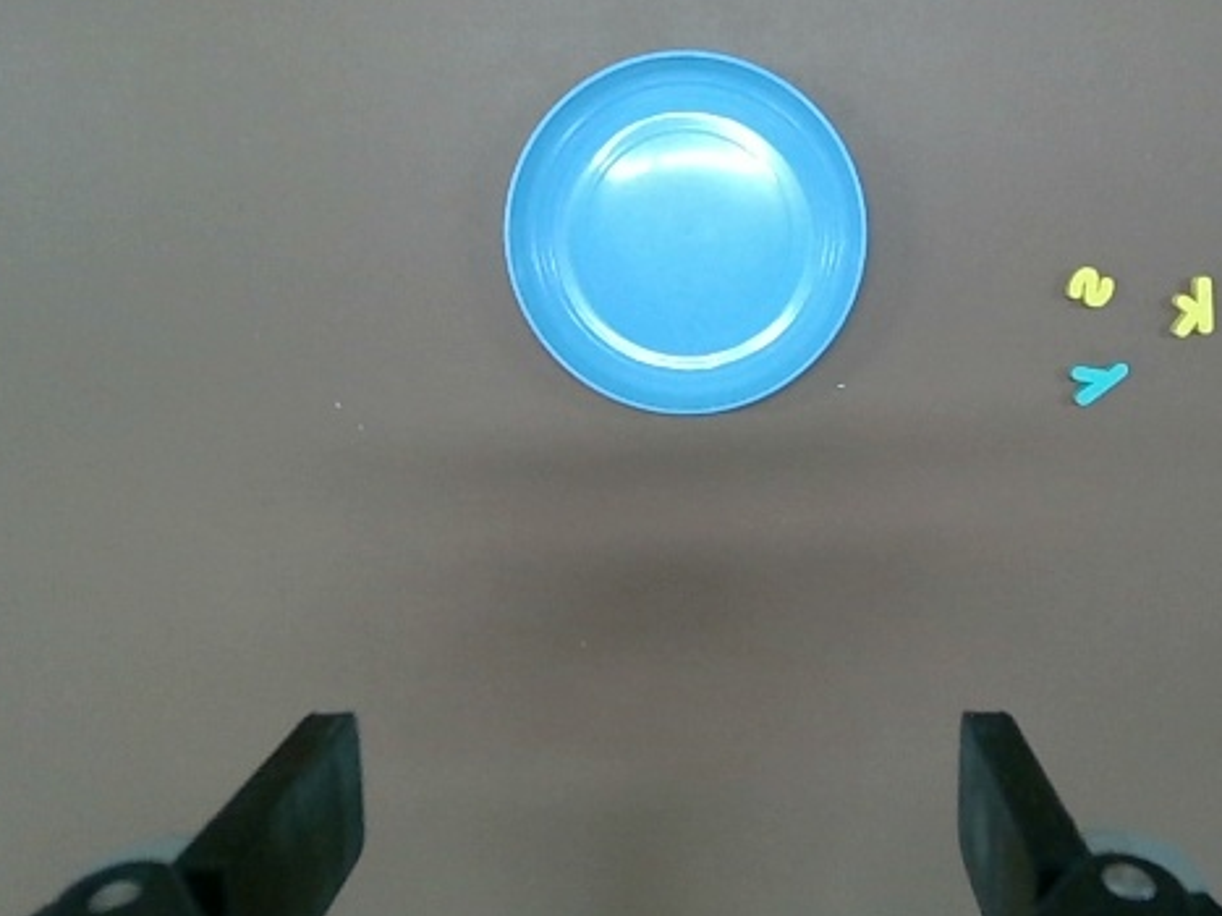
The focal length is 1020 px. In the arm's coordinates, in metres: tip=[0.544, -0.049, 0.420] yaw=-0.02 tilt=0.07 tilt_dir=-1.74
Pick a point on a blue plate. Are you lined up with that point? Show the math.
Blue plate: at (686, 202)
Spot straight below the gripper: (718, 343)
Gap right in the image ≈ -0.016 m
Gap up in the image ≈ 0.080 m
Image right, in the arm's axes = (cos(yaw), sin(yaw)) = (cos(-0.02), sin(-0.02)) = (1.000, -0.020)
Image up, in the arm's axes = (-sin(yaw), cos(yaw)) = (0.020, 1.000)
Move = gap right × image right + gap up × image up = -0.016 × (1.000, -0.020) + 0.080 × (0.020, 1.000) = (-0.014, 0.080) m
New position = tip + move = (0.544, -0.049) + (-0.014, 0.080) = (0.530, 0.031) m
Length of the move = √((-0.014)² + 0.080²) = 0.081 m
Lined up (within 0.02 m)? 0.081 ≥ 0.02, so no
